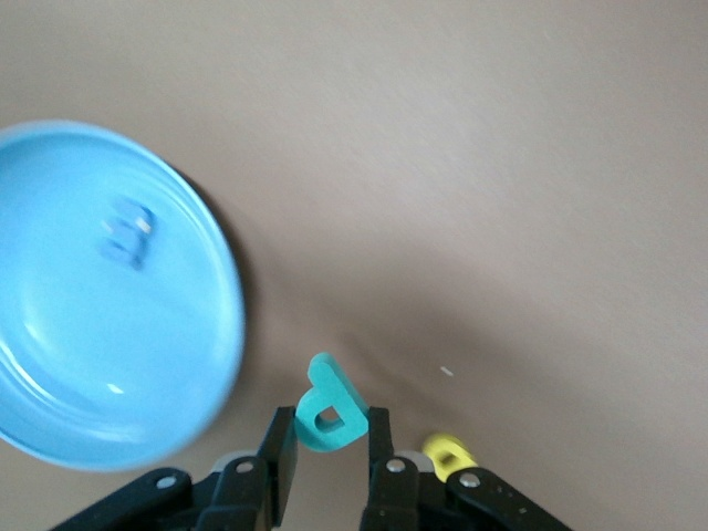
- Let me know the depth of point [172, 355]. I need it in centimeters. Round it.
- 26 cm
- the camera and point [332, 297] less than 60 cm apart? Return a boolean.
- True
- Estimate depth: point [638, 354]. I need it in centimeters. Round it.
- 23 cm
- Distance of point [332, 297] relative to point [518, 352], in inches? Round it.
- 4 in
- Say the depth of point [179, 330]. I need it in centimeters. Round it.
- 25 cm
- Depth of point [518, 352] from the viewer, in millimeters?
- 237 mm
